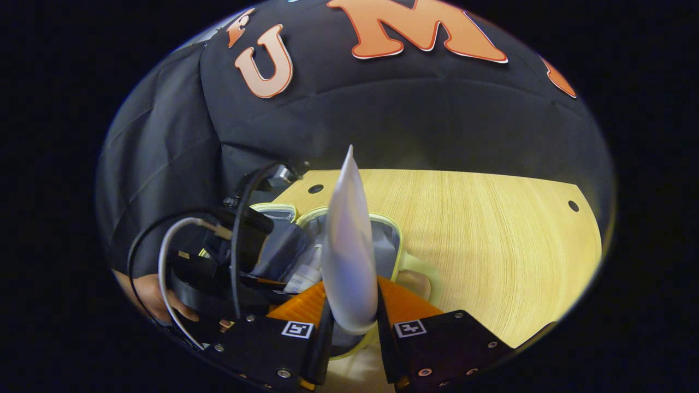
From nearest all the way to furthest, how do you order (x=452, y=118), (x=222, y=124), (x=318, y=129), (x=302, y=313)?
1. (x=302, y=313)
2. (x=452, y=118)
3. (x=318, y=129)
4. (x=222, y=124)

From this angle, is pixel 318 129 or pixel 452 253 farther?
pixel 318 129

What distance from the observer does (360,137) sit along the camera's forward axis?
0.473m

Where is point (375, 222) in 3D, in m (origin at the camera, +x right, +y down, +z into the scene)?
(0.042, 0.042, 0.292)

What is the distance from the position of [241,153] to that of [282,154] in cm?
25.8

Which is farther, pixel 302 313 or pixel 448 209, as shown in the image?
pixel 448 209

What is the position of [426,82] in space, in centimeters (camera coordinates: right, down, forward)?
(16.7, -29.8, 27.5)

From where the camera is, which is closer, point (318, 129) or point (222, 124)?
point (318, 129)

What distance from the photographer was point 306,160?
2.023 feet

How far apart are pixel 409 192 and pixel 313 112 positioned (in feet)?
1.250

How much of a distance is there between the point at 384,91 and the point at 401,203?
0.314 m

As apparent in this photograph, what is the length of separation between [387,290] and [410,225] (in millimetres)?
250

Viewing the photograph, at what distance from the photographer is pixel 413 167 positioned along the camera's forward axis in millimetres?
488

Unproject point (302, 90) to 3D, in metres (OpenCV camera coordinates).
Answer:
(-0.138, -0.362, 0.397)

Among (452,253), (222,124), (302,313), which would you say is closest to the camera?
(302,313)

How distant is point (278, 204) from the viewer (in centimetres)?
41.0

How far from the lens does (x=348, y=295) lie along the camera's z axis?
0.089m

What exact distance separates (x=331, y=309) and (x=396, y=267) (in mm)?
135

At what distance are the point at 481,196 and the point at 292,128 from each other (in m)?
0.605

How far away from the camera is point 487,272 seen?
200mm

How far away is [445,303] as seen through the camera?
7.47 inches

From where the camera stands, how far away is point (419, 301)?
92 millimetres

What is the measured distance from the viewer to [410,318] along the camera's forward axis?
0.072 meters
